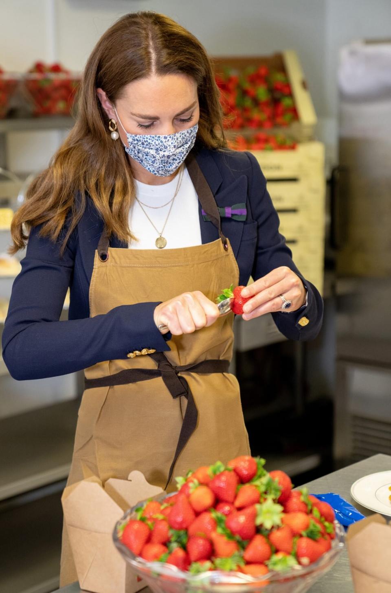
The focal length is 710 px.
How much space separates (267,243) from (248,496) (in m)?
0.79

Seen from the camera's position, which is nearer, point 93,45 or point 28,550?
point 28,550

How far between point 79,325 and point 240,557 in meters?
0.58

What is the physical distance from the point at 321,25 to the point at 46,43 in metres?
1.62

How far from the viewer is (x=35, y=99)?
255cm

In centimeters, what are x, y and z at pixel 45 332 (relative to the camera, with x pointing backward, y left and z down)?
(-126, 27, 6)

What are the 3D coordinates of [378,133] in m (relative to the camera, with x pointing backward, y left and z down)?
(-2.96, -0.76, -0.68)

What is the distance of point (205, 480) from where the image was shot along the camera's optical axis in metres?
0.92

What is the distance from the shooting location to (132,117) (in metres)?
1.36

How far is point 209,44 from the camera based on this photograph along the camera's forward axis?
11.5 ft

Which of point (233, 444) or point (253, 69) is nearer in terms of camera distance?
point (233, 444)

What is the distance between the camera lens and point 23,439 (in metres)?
2.73

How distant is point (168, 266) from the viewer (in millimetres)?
1425

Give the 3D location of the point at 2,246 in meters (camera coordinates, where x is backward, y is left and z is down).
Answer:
(-2.80, 0.76, -0.20)

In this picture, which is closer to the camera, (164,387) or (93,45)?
(164,387)

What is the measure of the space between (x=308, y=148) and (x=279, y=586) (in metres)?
2.51

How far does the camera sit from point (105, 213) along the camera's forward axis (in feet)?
4.60

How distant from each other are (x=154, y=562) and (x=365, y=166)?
2495 mm

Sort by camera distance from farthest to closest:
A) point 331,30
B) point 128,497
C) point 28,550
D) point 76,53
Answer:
point 331,30 > point 76,53 > point 28,550 > point 128,497

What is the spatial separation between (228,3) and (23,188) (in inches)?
64.9

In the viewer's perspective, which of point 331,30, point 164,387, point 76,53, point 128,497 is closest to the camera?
point 128,497

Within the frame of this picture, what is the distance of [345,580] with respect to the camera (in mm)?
1043

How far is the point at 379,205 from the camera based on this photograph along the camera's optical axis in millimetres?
3012
